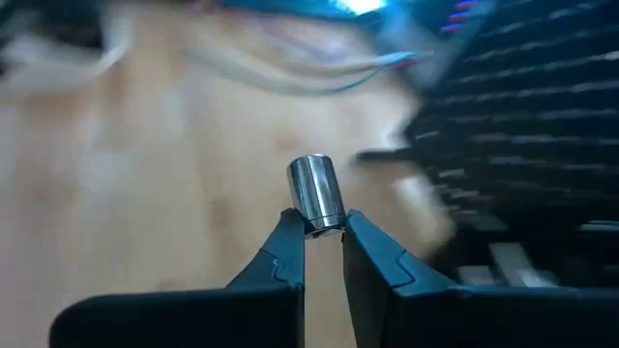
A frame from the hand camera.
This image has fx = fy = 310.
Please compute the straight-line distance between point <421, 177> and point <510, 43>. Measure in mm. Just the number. 176
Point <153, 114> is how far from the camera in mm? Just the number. 315
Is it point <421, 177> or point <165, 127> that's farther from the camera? point <421, 177>
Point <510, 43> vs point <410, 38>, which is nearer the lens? point <510, 43>
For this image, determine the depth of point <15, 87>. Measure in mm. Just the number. 284
